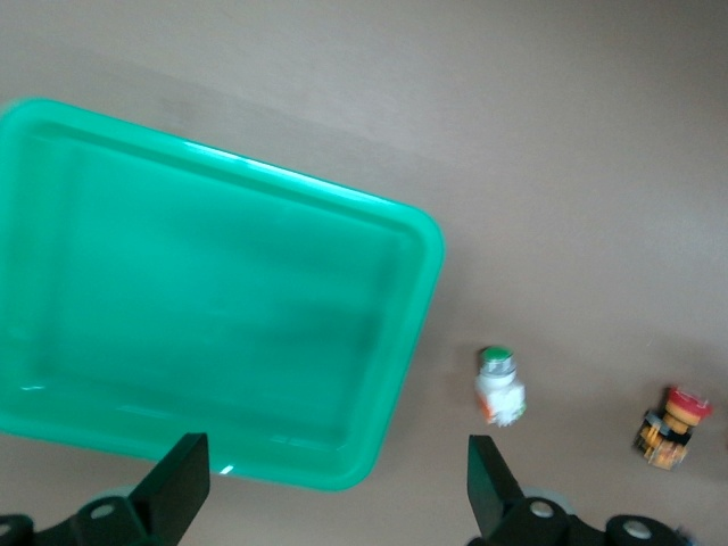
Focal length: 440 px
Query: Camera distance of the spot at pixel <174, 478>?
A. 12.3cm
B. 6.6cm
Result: A
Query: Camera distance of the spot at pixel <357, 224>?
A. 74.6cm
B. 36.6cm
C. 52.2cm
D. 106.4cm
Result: B
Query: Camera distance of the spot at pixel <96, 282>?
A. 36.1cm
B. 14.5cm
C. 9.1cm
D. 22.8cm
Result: A
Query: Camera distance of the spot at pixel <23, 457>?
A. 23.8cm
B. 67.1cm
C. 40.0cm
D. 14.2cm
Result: C
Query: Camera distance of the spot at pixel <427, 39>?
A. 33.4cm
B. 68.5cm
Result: A
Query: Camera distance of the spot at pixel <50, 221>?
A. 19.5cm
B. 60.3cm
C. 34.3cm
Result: C
